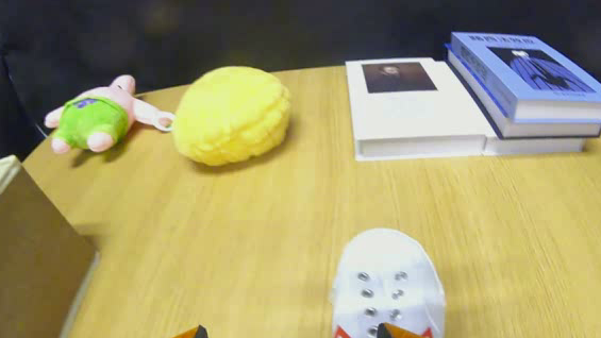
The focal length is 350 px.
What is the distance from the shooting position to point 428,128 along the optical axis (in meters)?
0.412

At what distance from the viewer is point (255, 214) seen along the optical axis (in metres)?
0.386

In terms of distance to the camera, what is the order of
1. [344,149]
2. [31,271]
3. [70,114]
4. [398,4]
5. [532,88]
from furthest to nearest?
[398,4] → [70,114] → [344,149] → [532,88] → [31,271]

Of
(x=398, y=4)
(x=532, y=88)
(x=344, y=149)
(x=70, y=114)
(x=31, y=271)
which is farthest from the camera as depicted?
(x=398, y=4)

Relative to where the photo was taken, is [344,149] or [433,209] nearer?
[433,209]

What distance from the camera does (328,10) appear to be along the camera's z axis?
66.4cm

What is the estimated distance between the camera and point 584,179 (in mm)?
333

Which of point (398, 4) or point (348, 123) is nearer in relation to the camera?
point (348, 123)

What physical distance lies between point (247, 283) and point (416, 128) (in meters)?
0.287

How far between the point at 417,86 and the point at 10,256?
578 millimetres

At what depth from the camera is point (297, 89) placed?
0.617 metres

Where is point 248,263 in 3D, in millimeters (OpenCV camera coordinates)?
(-52, 107, 332)

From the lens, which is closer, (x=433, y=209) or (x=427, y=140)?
(x=433, y=209)

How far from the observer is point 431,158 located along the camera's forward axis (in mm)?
413

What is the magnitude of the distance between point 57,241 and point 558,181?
0.578 meters

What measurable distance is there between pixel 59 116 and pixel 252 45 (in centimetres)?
45.0

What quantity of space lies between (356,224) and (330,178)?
8.5 centimetres

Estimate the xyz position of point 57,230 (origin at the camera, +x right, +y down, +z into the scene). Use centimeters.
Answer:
(-25.8, 7.0, 30.1)

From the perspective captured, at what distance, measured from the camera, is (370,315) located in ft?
0.731

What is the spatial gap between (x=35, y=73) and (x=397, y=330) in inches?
47.98

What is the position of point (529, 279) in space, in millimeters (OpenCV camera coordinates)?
(213, 112, 258)

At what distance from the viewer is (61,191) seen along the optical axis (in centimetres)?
50.0

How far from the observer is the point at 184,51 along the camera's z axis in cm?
77.6
